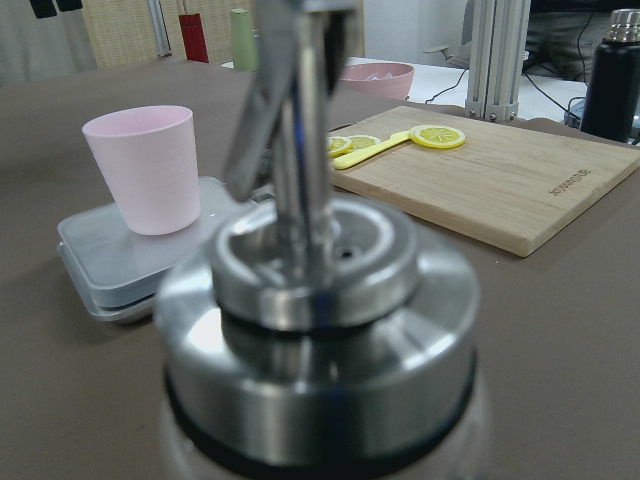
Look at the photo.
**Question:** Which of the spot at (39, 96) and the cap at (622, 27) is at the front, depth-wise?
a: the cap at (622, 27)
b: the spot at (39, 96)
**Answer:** a

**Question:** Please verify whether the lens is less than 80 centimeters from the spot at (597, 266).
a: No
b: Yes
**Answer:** b

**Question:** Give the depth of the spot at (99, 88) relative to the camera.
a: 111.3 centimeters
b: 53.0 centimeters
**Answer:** a

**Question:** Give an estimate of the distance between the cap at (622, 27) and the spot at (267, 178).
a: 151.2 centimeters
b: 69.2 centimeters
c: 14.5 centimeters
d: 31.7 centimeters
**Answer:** b

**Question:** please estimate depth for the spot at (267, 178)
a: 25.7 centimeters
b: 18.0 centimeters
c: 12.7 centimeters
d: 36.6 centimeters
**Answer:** b

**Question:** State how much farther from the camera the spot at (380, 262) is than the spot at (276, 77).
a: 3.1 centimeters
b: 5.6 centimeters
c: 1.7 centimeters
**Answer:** a

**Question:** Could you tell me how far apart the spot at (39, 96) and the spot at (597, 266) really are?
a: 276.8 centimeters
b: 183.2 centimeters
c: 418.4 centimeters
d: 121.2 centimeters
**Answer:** d

